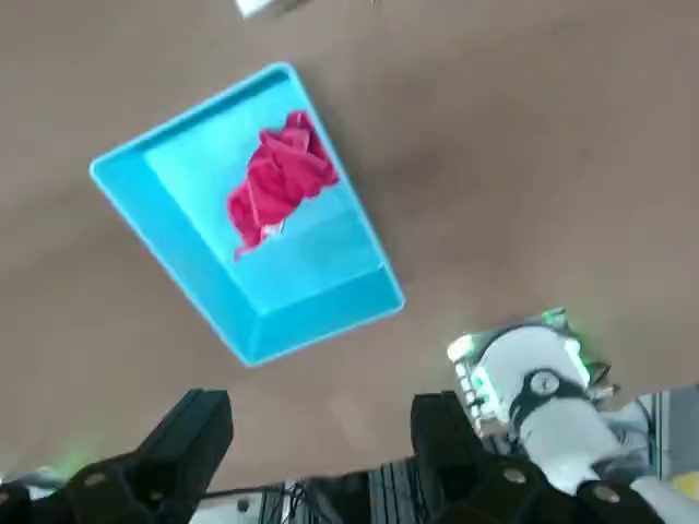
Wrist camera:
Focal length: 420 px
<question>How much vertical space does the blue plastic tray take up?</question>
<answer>3.6 inches</answer>
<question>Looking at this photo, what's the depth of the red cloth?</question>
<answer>20.0 inches</answer>
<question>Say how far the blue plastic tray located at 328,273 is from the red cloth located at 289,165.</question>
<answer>7.4 inches</answer>
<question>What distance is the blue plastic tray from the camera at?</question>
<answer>25.0 inches</answer>
